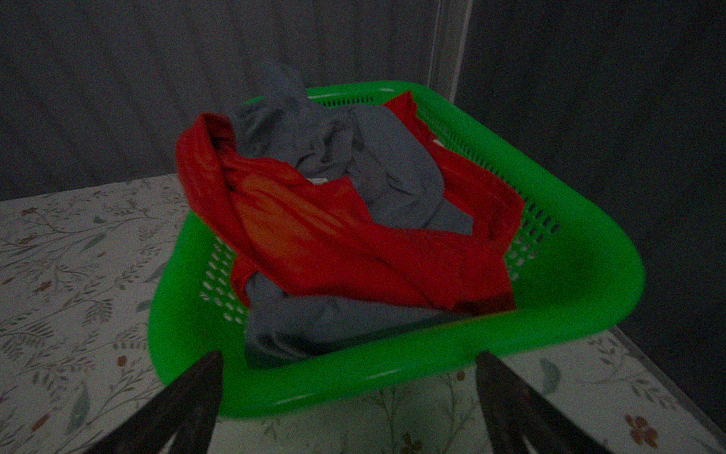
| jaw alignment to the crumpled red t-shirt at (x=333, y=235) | Left 0.4 in, then up 0.3 in. |
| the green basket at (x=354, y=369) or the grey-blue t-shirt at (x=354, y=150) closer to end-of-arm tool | The green basket. |
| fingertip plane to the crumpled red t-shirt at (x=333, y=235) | 3.1 in. |
